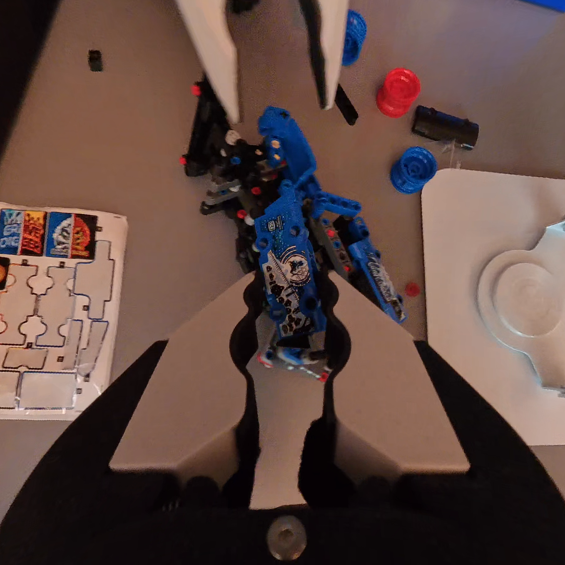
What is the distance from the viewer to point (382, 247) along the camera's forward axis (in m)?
0.273

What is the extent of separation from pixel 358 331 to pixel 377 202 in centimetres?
20.9

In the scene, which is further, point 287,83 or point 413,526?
point 287,83

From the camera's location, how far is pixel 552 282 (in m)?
0.270

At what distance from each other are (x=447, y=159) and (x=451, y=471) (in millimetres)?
300

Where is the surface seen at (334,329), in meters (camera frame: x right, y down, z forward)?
(0.016, 0.015, 0.101)

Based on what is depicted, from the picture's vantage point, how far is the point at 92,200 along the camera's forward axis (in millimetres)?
253

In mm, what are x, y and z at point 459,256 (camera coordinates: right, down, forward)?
(146, -21, 276)

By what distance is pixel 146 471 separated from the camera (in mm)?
60

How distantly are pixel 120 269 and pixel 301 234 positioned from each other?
0.525 feet

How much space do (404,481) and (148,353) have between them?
6.7cm

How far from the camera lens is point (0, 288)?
231 mm

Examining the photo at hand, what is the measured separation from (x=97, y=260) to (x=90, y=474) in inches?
8.35

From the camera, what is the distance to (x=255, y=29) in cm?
30.2

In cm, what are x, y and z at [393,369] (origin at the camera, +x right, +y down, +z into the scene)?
(2.8, 2.2, 8.2)

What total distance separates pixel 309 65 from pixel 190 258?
0.198m

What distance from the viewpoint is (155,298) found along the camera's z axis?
242 mm

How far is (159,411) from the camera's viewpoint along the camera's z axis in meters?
0.072

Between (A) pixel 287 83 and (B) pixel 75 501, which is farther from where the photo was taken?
(A) pixel 287 83

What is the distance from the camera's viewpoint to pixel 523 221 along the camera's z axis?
0.290 meters
